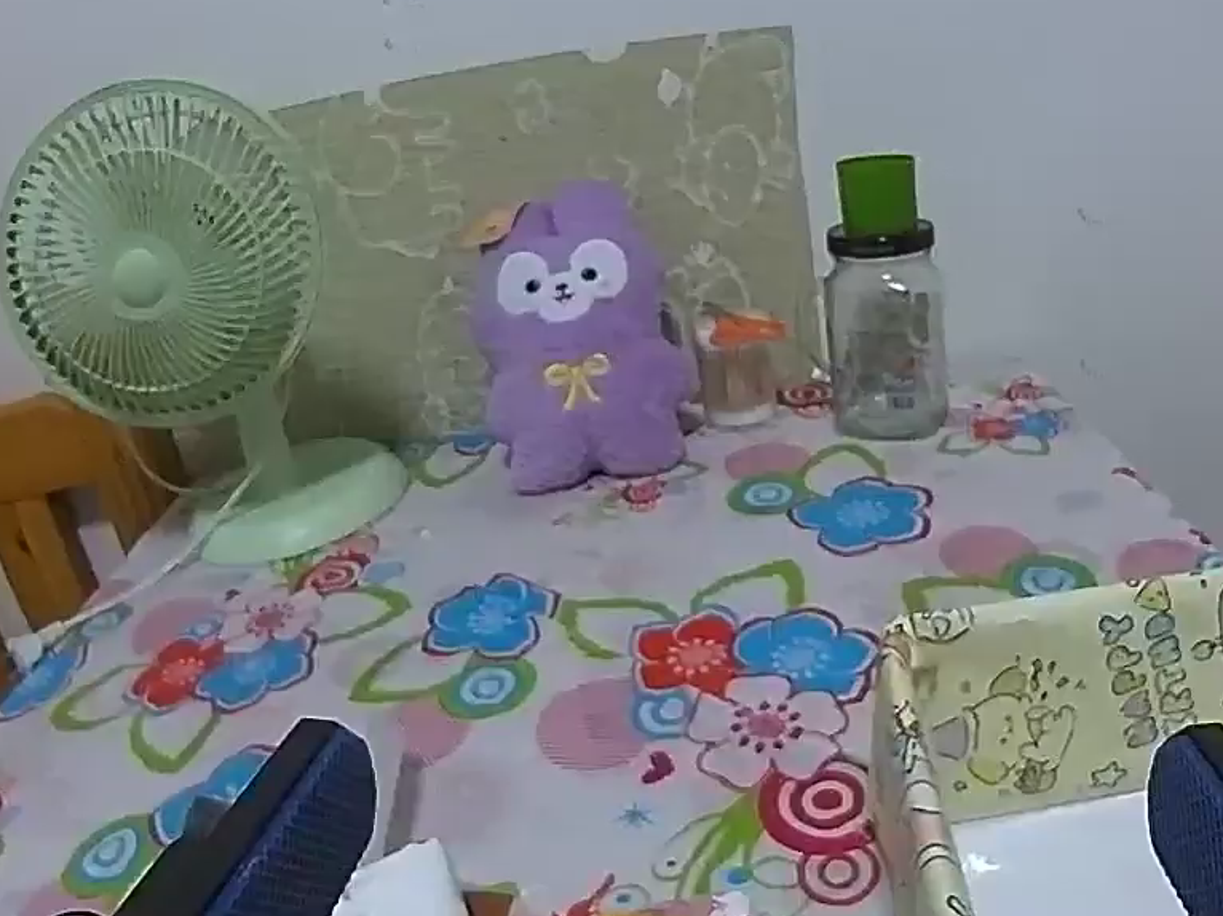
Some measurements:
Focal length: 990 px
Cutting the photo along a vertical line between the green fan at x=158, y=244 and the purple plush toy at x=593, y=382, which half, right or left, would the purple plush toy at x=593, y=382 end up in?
Right.
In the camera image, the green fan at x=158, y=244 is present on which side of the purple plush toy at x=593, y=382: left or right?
Left.
